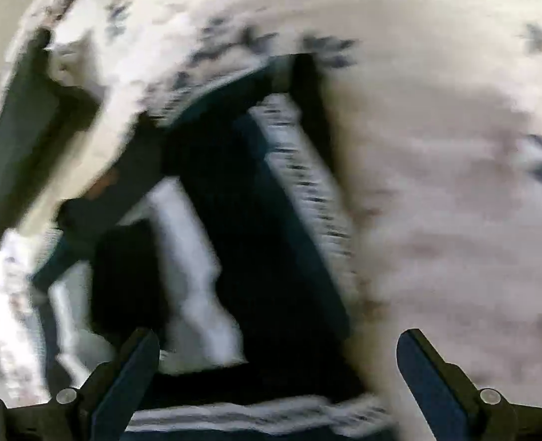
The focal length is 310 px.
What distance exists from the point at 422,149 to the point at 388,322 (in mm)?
120

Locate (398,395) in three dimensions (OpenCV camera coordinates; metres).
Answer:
(0.090, 0.121, 0.176)

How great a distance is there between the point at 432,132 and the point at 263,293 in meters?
0.17

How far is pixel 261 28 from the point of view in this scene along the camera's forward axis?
248 mm

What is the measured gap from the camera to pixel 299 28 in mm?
233

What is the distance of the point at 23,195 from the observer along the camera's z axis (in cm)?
34.1

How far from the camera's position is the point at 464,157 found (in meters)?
0.17

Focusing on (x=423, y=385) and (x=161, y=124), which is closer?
(x=423, y=385)

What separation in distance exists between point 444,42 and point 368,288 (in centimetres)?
19.9

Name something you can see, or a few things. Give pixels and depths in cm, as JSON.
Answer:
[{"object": "flowered bedspread", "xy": [478, 155], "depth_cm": 17.0}]

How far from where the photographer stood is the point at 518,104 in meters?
0.15

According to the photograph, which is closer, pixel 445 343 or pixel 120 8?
pixel 445 343

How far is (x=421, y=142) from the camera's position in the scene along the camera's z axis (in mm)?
189

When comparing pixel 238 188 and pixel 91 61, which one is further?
pixel 91 61

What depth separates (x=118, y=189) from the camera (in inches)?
11.85

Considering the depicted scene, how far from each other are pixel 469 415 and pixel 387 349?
0.14 meters

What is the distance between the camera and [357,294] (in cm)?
19.8

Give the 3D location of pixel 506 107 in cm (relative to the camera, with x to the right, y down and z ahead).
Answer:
(16.7, -8.5, 16.0)
